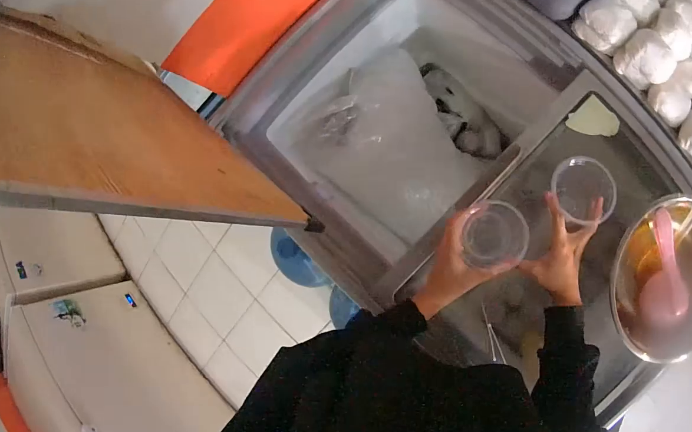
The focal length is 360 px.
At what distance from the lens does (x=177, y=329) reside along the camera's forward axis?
5.438ft

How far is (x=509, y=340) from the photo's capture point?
795 millimetres

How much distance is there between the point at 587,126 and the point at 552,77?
0.10 metres

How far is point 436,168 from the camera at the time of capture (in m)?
0.77

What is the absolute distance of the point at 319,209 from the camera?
1.982ft

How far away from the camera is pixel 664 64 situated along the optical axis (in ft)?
1.13

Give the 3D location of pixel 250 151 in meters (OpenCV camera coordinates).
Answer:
(-0.179, -0.118, 0.649)

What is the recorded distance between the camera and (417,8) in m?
0.70

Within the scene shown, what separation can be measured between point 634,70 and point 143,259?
2.08m

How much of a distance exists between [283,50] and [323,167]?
0.796 ft

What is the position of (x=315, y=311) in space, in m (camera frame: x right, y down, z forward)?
(-0.141, 0.417, 1.572)

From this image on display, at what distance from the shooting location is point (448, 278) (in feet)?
1.45

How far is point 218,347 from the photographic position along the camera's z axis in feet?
5.18

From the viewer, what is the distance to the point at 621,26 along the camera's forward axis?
363 mm

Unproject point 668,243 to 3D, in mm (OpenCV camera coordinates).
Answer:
(449, 31, 362)
